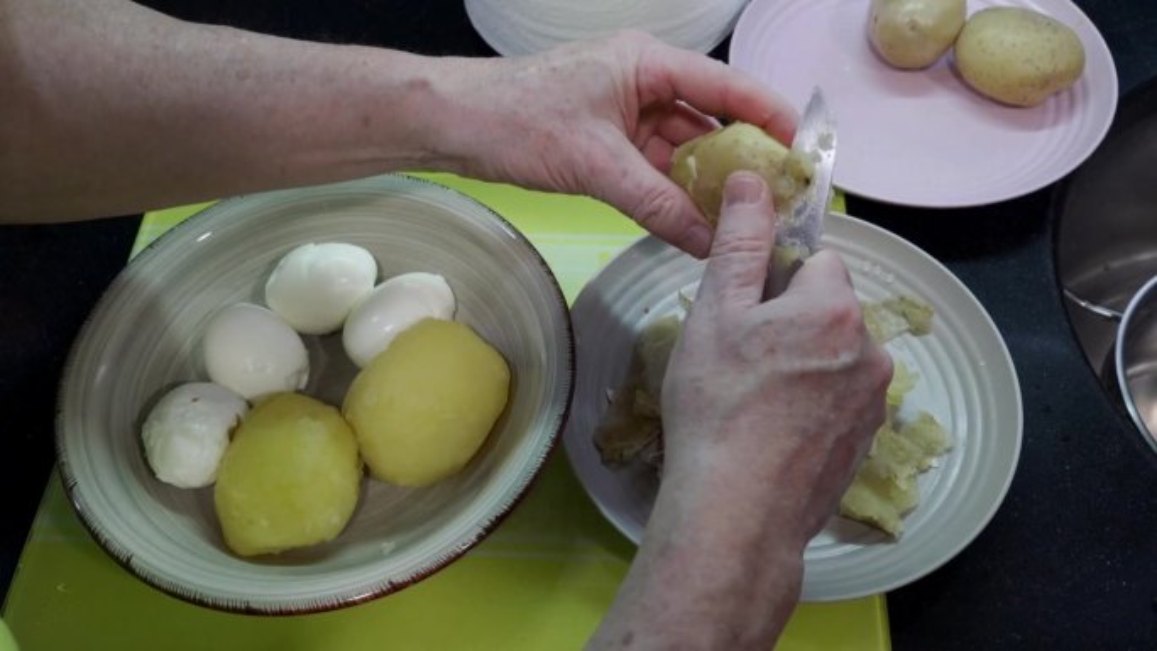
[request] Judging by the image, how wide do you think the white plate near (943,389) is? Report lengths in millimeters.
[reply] 220 mm
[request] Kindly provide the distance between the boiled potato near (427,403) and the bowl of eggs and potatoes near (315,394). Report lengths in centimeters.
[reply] 8.8 cm
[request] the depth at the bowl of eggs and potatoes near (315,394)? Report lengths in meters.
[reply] 0.737 m
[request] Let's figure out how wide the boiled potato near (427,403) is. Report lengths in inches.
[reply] 2.5 in
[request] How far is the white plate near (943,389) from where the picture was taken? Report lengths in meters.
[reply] 0.740 m
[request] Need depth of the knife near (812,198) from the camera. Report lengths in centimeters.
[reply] 65.6 cm
